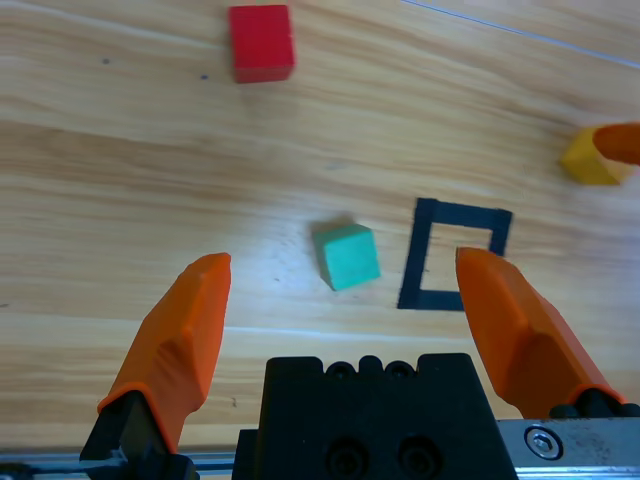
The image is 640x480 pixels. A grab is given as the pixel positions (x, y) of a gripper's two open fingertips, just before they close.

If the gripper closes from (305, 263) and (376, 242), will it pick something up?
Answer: Yes

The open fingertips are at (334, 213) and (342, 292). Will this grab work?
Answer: Yes

